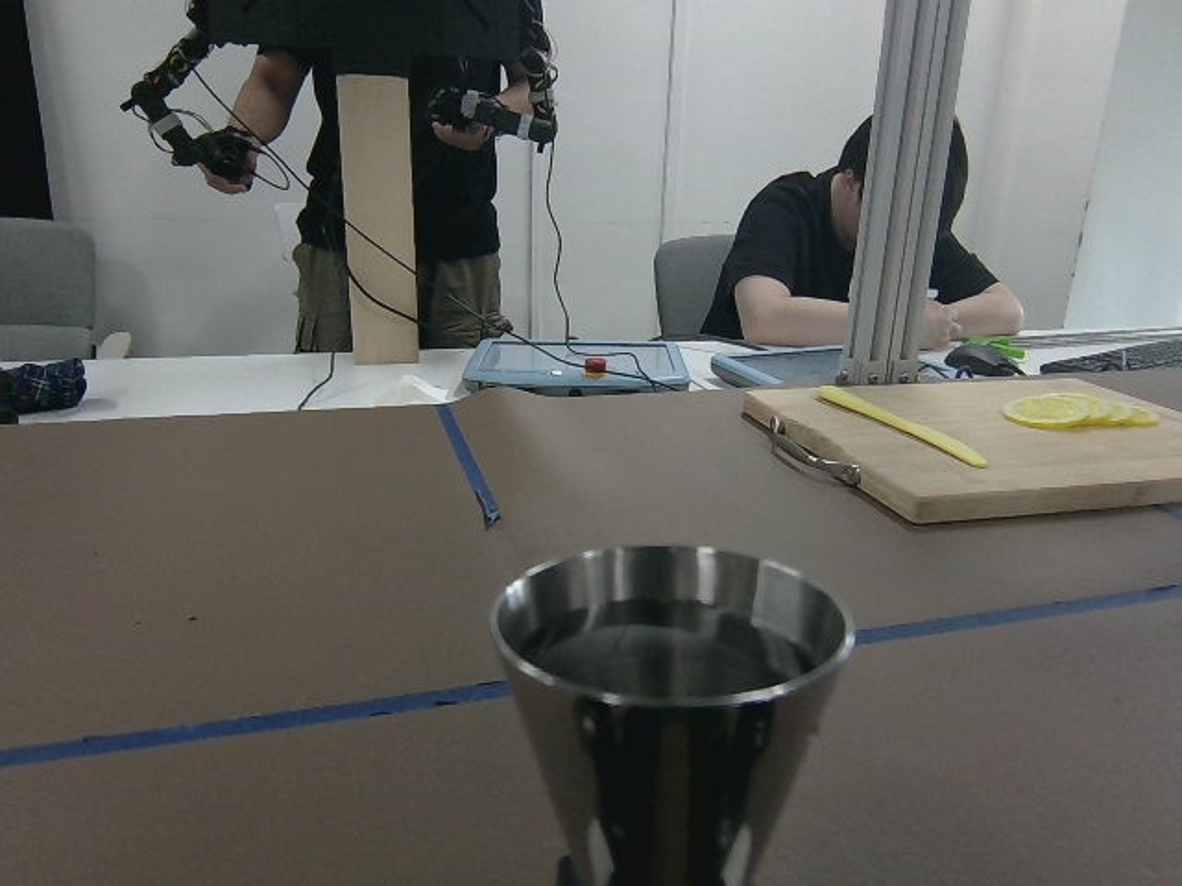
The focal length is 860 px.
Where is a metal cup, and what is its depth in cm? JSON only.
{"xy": [684, 635], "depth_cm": 21.8}
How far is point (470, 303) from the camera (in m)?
1.656
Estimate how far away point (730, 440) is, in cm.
63.0
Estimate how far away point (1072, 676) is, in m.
0.347
